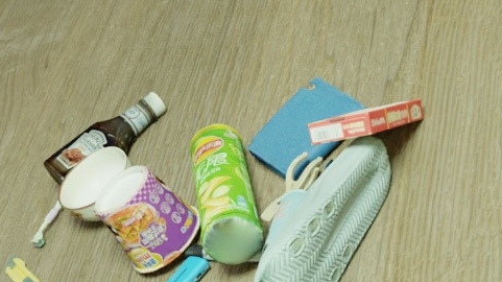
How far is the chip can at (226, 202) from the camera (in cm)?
115.8
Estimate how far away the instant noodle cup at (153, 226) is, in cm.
119.7
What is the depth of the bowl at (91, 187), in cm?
132.9
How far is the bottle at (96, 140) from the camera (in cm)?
141.4
